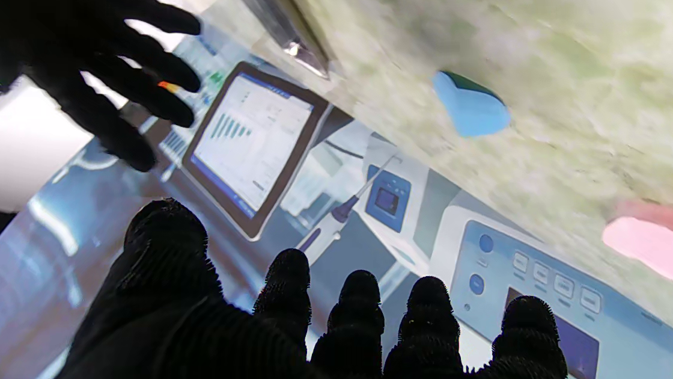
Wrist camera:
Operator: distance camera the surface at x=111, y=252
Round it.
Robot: 36 inches
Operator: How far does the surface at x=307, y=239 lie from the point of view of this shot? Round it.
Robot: 27 inches
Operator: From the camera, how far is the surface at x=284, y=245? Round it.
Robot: 27 inches
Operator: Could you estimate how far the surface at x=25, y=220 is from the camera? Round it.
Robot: 43 inches
